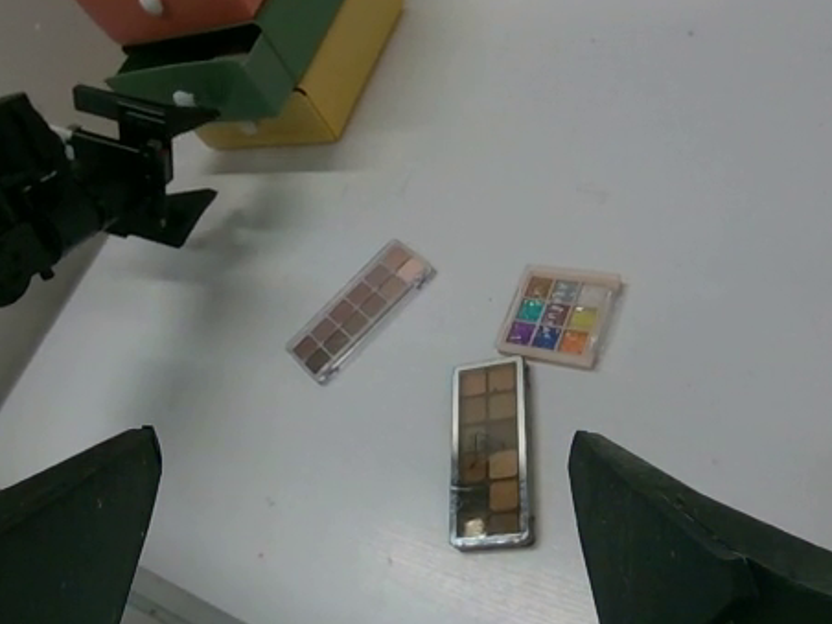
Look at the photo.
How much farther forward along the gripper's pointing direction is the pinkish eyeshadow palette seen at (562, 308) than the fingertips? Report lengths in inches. 10.6 inches forward.
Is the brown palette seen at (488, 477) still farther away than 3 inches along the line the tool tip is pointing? yes
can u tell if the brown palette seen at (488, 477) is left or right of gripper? Right for the brown palette seen at (488, 477).
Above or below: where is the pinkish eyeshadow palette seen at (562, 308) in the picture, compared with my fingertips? In the picture, the pinkish eyeshadow palette seen at (562, 308) is above the fingertips.
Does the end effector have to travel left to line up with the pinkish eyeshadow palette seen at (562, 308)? no
